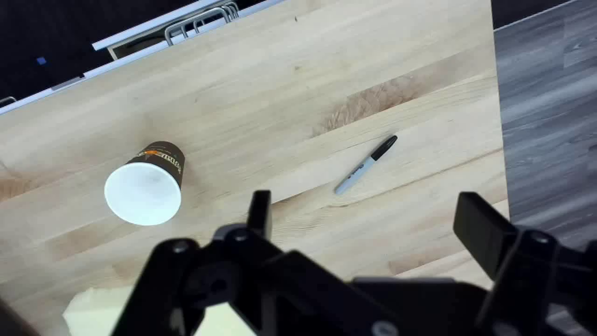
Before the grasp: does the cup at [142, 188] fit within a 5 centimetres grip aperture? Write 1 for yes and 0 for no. 0
